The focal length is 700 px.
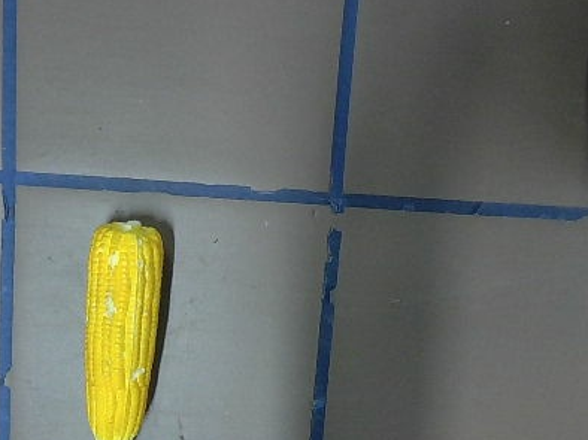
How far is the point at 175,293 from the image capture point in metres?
0.50

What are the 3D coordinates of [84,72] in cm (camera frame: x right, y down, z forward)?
(-14.5, -10.2, 47.6)

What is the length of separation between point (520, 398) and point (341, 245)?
17.6 cm

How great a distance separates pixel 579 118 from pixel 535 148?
1.42 inches

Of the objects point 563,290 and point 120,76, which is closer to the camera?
point 120,76

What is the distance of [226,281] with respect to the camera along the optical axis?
49.9 cm

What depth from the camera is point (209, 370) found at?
19.93 inches

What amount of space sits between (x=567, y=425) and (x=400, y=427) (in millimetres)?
123

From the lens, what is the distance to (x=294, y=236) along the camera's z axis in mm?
498

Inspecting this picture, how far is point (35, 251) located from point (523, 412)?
0.38 meters

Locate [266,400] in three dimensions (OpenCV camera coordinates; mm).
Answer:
(-20, 133, 511)

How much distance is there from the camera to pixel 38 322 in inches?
19.49

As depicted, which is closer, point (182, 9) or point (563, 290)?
point (182, 9)

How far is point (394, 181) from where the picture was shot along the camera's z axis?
1.631 ft

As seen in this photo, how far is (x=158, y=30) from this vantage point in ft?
1.56

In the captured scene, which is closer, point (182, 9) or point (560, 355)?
point (182, 9)

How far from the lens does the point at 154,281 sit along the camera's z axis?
18.10 inches

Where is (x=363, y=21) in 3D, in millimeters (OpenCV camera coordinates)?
(47, -134, 482)

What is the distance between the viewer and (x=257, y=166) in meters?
0.49

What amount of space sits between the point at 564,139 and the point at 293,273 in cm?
21.0

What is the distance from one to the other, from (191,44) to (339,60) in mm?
102
